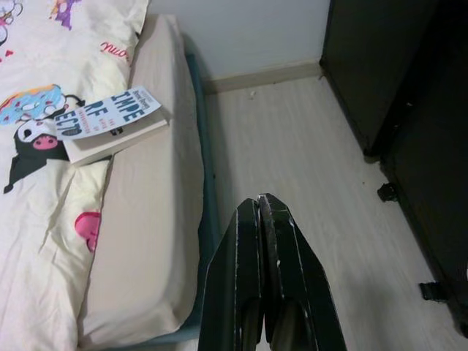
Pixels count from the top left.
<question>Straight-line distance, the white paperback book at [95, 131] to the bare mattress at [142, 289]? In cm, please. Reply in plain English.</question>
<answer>About 30.7 cm.</answer>
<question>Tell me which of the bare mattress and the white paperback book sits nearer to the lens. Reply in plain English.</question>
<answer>I'd say the bare mattress.</answer>
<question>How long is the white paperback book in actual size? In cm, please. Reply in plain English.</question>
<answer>Around 20.1 cm long.</answer>
